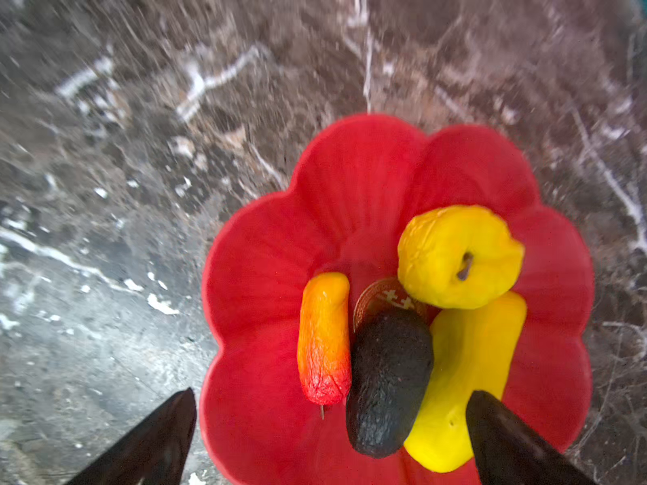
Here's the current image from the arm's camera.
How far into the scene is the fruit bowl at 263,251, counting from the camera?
Approximately 16.3 centimetres.
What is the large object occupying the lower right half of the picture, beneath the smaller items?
A red scalloped bowl
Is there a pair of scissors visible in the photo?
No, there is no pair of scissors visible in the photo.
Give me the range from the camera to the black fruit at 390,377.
It's about 16.1 centimetres away.
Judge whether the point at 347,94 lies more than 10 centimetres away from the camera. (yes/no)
yes
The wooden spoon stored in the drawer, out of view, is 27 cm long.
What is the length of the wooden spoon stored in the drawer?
27 cm
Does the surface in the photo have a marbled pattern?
Yes, it does.
